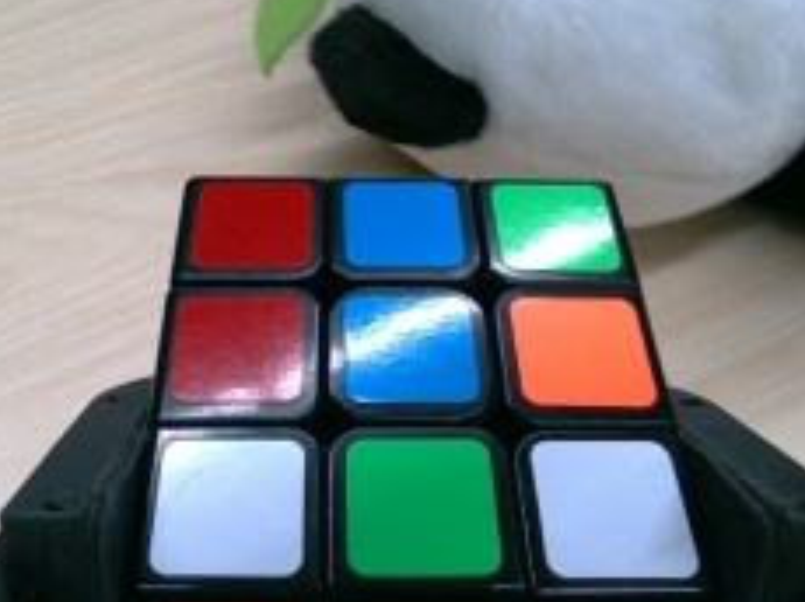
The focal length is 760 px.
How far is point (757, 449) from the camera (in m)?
0.078
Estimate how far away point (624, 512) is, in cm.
7.3
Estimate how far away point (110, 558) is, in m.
0.070
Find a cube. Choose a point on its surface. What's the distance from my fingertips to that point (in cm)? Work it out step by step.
Where the fingertips would meet: pixel (393, 446), depth ≈ 11.4 cm
Cube: pixel (425, 404), depth ≈ 7.8 cm
Forward = object depth - fingertip depth = 7.8 - 11.4 = -3.6 cm
Right of the fingertips ≈ 0.0 cm
Down from the fingertips ≈ -0.7 cm
Distance = √(forward² + right² + down²) = √((-3.6)² + 0.0² + (-0.7)²) = 3.7 cm
